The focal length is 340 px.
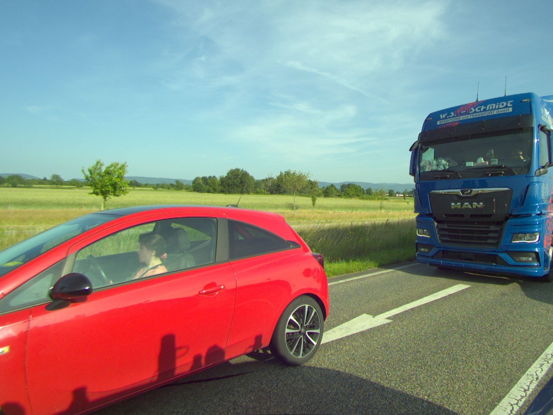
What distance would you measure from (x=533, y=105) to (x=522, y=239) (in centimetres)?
240

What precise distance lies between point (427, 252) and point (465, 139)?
9.43 feet

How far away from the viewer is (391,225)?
1989 centimetres

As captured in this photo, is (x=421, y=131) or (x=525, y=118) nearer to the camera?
(x=525, y=118)

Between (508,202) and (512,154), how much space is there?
1.52 m

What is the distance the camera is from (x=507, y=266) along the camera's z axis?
6277 mm

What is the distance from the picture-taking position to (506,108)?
21.3 feet

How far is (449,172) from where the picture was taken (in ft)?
23.3

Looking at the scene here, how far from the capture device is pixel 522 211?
6.07 m

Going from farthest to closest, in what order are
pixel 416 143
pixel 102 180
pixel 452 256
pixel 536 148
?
1. pixel 102 180
2. pixel 416 143
3. pixel 452 256
4. pixel 536 148

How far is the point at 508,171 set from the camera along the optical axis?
6299 millimetres

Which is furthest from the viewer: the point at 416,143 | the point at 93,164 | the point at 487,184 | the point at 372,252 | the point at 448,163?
the point at 93,164

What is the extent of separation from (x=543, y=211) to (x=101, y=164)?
27.2 meters

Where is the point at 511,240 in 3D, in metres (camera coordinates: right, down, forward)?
(4.38, 0.60, 6.24)

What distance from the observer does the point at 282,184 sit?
3318 cm

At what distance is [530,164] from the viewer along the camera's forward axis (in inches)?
239

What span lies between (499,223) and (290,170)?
88.5ft

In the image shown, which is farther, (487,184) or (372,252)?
(372,252)

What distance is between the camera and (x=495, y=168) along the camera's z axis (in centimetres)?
640

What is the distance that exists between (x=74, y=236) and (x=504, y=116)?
7356 millimetres

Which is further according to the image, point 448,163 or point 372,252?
point 372,252

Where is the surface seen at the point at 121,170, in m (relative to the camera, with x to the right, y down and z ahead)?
(-11.16, -2.56, 25.17)

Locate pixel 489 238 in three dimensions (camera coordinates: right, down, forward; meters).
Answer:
(4.16, 0.58, 6.55)
